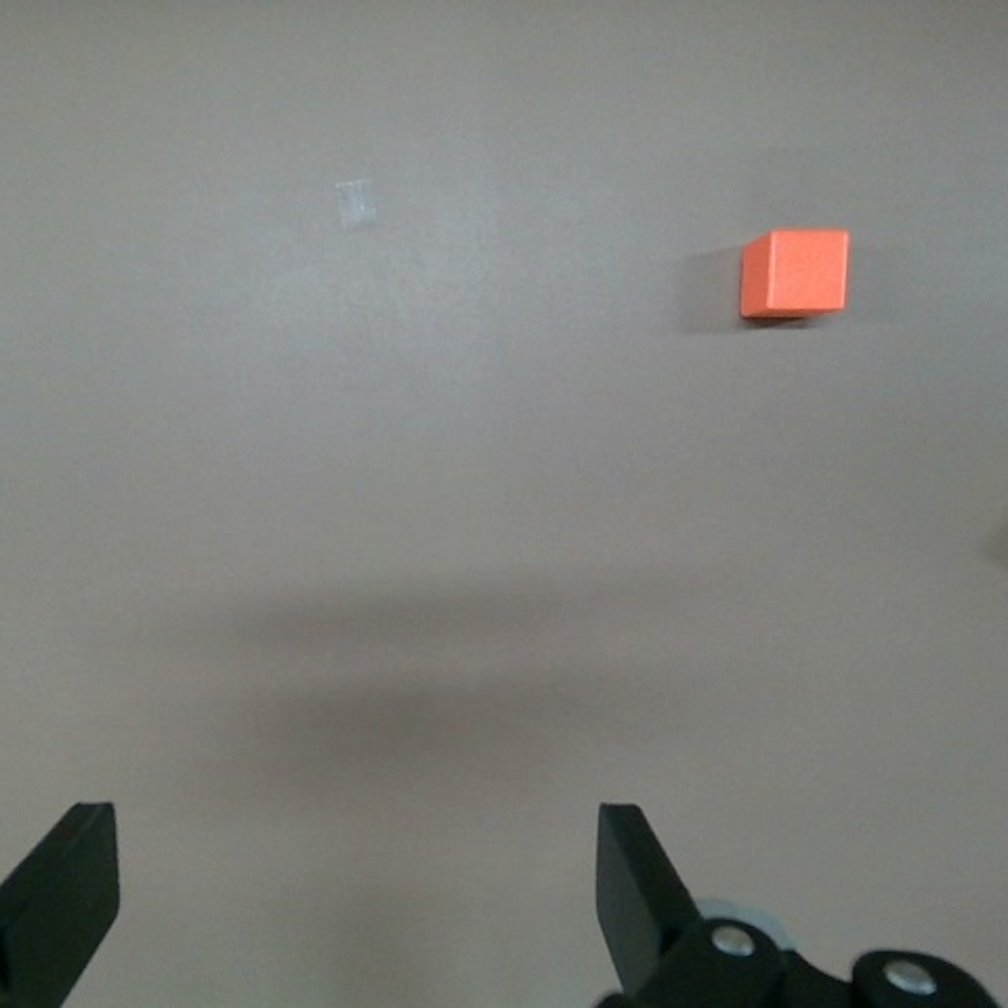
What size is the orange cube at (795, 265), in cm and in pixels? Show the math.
Physical size: about 5.5 cm
Edges: (795, 229), (795, 318)
Size in pixels = 318 - 229 = 89 px
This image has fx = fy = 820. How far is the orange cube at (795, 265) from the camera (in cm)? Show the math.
Depth = focal length * physical size / size in pixels = 820 * 5.5 / 89 = 50.7 cm
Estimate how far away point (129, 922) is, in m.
0.629
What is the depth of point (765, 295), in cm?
52.4
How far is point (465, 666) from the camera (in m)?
0.597
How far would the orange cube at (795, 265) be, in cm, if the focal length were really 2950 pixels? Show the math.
Depth = focal length * physical size / size in pixels = 2950 * 5.5 / 89 = 182.3 cm
